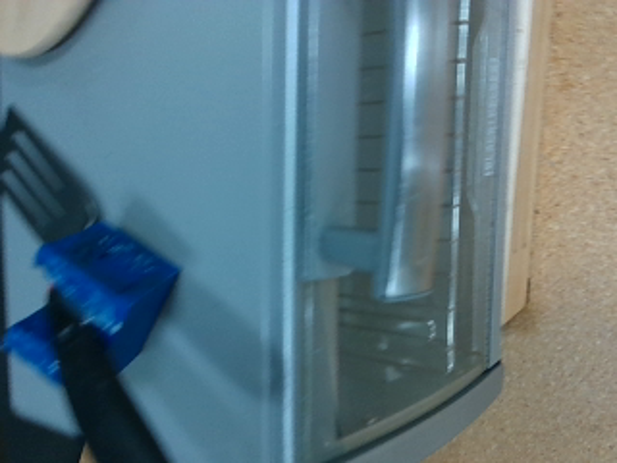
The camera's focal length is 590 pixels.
What is the depth value of the point at column 351, row 70? Answer in a sentence.
It's about 8.8 inches away.

Less than 20 inches from the camera: is that where the point at column 72, row 278 is? True or false?
true

How far back from the lens is the point at column 280, row 245? Answer in a sentence.
The depth is 8.8 inches.

